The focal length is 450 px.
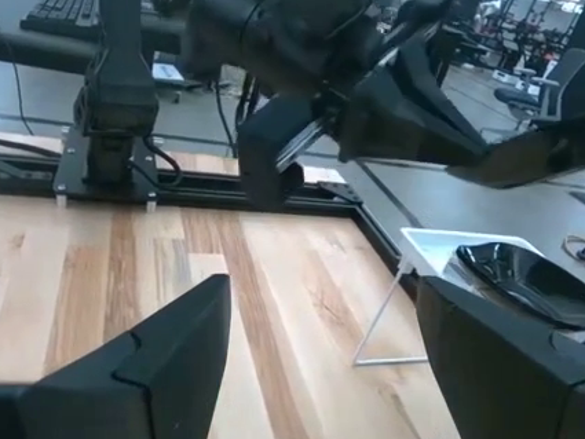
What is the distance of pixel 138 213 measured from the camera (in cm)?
58.3

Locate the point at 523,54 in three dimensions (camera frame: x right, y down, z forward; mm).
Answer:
(2281, -1629, 4444)

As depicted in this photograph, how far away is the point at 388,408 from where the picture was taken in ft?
1.37

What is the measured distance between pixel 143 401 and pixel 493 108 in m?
5.07

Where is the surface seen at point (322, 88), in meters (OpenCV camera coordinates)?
(0.017, -0.072, 0.247)

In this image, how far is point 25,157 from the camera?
0.58m

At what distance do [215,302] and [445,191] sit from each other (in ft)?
11.60

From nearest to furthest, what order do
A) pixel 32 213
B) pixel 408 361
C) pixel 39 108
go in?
pixel 408 361 < pixel 32 213 < pixel 39 108

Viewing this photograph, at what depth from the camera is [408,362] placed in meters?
0.48

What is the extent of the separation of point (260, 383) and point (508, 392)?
358 millimetres

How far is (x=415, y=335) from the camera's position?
0.52m

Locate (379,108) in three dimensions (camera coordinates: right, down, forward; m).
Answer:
(0.045, -0.058, 0.236)

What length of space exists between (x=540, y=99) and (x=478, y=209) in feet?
6.02

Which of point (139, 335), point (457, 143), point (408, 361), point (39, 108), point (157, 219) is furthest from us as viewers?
point (39, 108)

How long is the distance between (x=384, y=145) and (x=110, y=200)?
0.43m

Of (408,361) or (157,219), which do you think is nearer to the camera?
(408,361)

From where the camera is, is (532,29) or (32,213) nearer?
(32,213)

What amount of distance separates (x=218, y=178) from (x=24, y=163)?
0.857ft

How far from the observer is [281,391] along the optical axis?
401mm

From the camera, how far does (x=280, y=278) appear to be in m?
0.54

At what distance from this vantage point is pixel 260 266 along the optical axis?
55.4 centimetres

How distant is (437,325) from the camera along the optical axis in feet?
0.31

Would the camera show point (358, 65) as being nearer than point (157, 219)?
Yes
